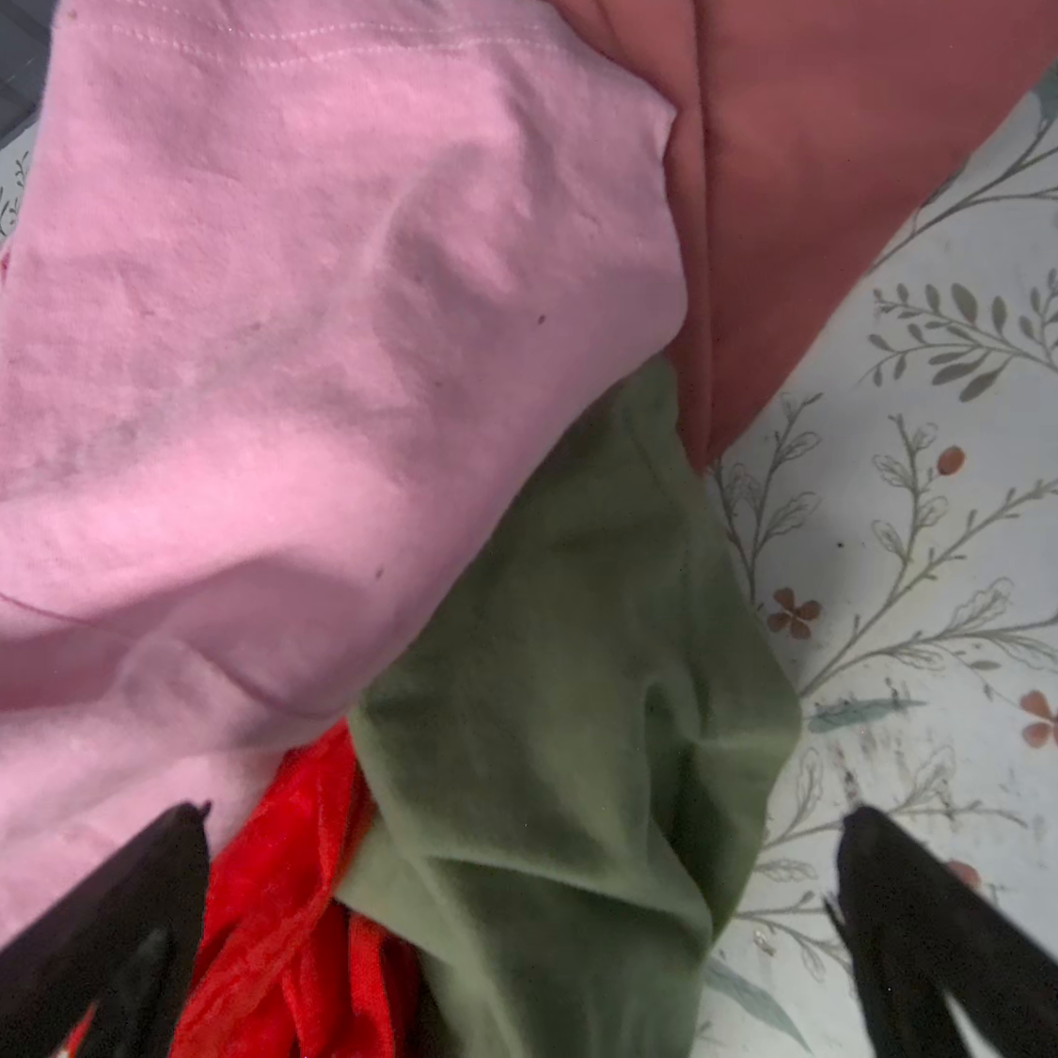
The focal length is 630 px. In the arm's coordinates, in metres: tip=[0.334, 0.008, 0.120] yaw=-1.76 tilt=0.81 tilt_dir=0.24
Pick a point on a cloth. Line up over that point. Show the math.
Cloth: at (573, 738)
Spot straight below the gripper: (589, 792)
Error right in the image ≈ -0.003 m
Error up in the image ≈ 0.009 m
Image right, in the arm's axes = (cos(yaw), sin(yaw)) = (cos(-1.76), sin(-1.76)) = (-0.188, -0.982)
Image up, in the arm's axes = (-sin(yaw), cos(yaw)) = (0.982, -0.188)
Move = error right × image right + error up × image up = -0.003 × (-0.188, -0.982) + 0.009 × (0.982, -0.188) = (0.009, 0.001) m
Goal = tip + move = (0.334, 0.008) + (0.009, 0.001) = (0.343, 0.009) m
Length of the move = √(0.009² + 0.001²) = 0.009 m
Already lined up (within 0.02 m)? 0.009 < 0.02, so yes
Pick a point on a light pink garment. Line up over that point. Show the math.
Light pink garment: at (335, 268)
Spot straight below the gripper: (589, 792)
Error right in the image ≈ -0.043 m
Error up in the image ≈ 0.100 m
Image right, in the arm's axes = (cos(yaw), sin(yaw)) = (cos(-1.76), sin(-1.76)) = (-0.188, -0.982)
Image up, in the arm's axes = (-sin(yaw), cos(yaw)) = (0.982, -0.188)
Move = error right × image right + error up × image up = -0.043 × (-0.188, -0.982) + 0.100 × (0.982, -0.188) = (0.106, 0.023) m
Goal = tip + move = (0.334, 0.008) + (0.106, 0.023) = (0.440, 0.031) m
Length of the move = √(0.106² + 0.023²) = 0.108 m
Already lined up (within 0.02 m)? 0.108 ≥ 0.02, so no
